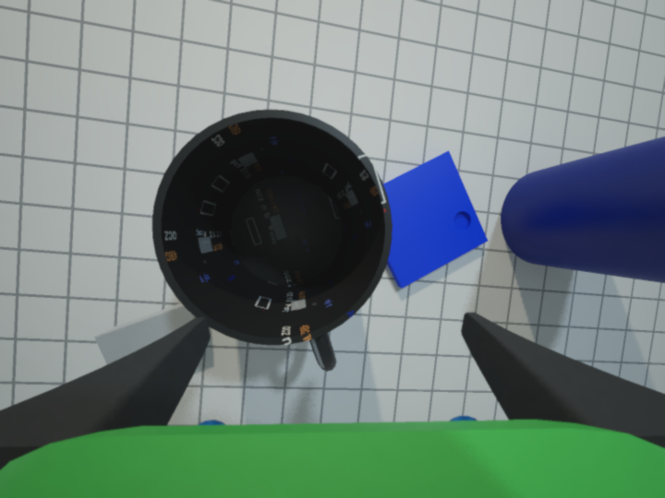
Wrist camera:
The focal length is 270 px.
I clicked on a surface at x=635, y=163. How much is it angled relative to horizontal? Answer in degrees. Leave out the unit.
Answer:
90
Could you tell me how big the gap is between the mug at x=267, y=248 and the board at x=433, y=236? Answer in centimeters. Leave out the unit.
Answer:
1.5
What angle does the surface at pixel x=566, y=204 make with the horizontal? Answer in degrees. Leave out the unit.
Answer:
89
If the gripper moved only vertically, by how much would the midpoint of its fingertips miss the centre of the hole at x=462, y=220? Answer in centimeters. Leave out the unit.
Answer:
13.7
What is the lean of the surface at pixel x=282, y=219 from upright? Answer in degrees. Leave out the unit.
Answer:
90
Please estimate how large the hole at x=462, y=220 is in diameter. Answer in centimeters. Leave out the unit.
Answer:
1.6
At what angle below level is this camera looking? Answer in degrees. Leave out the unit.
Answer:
82
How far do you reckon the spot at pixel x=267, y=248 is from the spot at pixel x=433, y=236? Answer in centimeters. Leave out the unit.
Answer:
14.1
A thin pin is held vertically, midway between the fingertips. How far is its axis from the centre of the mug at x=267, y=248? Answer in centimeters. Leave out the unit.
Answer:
3.8
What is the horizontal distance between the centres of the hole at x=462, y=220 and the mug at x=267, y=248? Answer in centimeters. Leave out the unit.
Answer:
15.1
